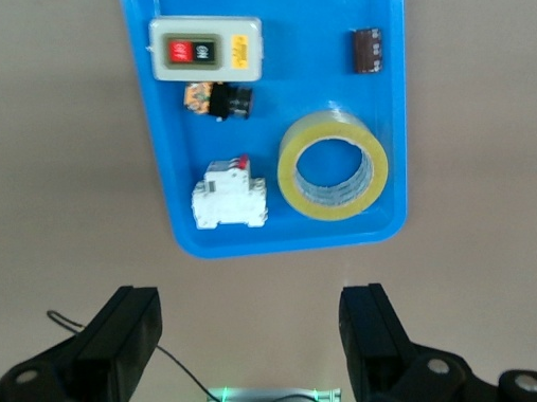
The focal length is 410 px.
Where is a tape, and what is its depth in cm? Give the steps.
Pixel: (340, 201)
Opposite edges: (287, 201), (370, 132)
Span in the image = √((370 - 287)² + (201 - 132)²) = 108 px
Actual span ≈ 11.1 cm
Distance = focal length × actual span / span in the image = 410 × 11.1 / 108 = 42.1 cm
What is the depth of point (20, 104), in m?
0.447
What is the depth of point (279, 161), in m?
0.419
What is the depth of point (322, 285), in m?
0.527
